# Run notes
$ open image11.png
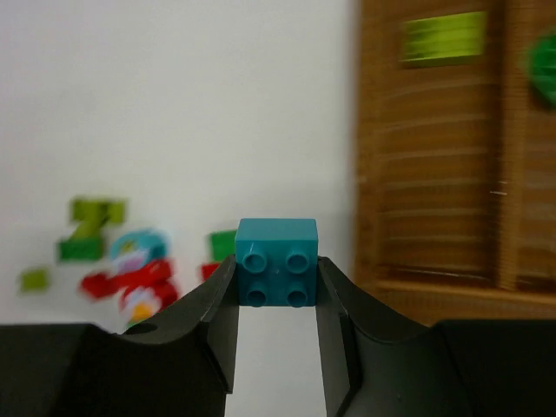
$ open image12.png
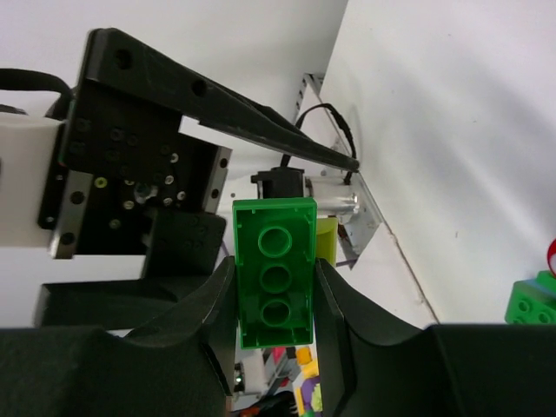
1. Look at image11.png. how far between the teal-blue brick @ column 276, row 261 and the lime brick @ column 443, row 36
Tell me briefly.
~0.240 metres
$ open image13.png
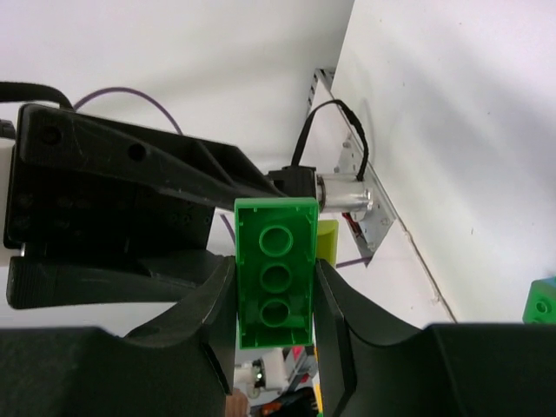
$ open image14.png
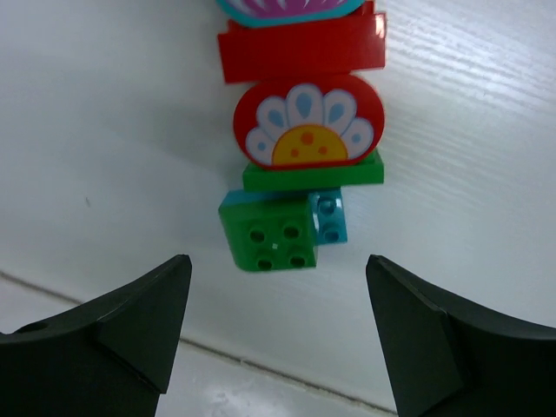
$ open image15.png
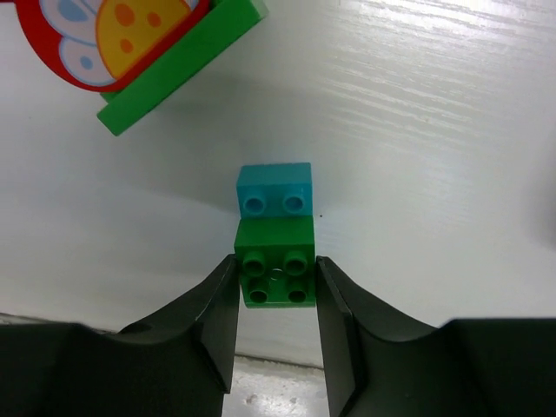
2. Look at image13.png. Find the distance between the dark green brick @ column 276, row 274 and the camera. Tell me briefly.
Estimated at 0.136 metres.
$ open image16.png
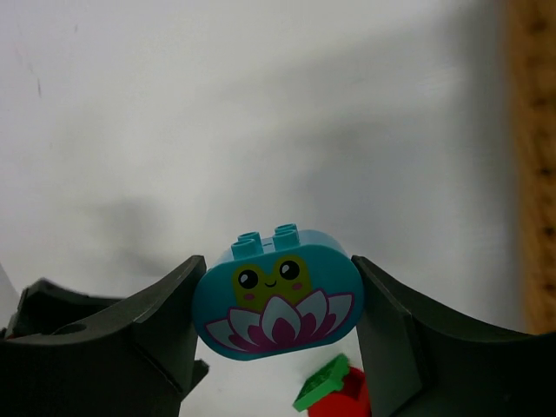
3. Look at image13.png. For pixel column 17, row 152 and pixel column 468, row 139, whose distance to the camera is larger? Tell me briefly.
That would be pixel column 468, row 139.
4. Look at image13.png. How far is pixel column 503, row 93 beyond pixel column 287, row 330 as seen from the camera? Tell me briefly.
Just about 0.168 metres.
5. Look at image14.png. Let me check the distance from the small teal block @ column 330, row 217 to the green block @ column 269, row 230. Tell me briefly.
That's roughly 0.032 metres.
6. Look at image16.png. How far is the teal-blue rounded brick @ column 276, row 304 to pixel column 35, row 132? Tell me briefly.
I'd say 0.421 metres.
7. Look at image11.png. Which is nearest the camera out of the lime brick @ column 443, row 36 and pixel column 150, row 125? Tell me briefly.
The lime brick @ column 443, row 36 sits closer.
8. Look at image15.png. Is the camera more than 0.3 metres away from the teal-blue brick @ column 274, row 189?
Nope.
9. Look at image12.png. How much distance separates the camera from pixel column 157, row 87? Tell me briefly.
Roughly 0.145 metres.
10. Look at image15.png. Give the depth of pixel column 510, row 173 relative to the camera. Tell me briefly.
Estimated at 0.152 metres.
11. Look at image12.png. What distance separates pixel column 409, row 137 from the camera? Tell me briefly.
Pixel column 409, row 137 sits about 0.439 metres away.
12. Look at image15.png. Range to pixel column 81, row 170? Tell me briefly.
That's 0.160 metres.
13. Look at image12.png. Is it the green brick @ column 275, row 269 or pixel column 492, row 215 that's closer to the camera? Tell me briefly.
It's the green brick @ column 275, row 269.
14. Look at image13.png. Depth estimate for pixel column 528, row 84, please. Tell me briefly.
Roughly 0.286 metres.
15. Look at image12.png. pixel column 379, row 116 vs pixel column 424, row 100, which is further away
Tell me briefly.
Pixel column 379, row 116 is deeper.
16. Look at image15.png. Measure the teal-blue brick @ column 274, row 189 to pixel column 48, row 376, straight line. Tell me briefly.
Straight line: 0.113 metres.
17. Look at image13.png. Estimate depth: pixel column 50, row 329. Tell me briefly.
Roughly 0.034 metres.
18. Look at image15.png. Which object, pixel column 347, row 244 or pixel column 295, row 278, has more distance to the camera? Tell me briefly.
pixel column 347, row 244
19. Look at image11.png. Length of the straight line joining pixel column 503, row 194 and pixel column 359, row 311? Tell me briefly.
Approximately 0.195 metres.
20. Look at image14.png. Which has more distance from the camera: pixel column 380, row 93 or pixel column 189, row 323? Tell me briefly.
That would be pixel column 189, row 323.
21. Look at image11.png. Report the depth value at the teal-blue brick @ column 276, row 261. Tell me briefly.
I'd estimate 0.130 metres.
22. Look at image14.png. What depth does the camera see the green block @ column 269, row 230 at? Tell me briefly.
It's about 0.161 metres away.
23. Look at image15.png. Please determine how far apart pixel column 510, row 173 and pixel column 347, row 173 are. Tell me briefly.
Looks like 0.073 metres.
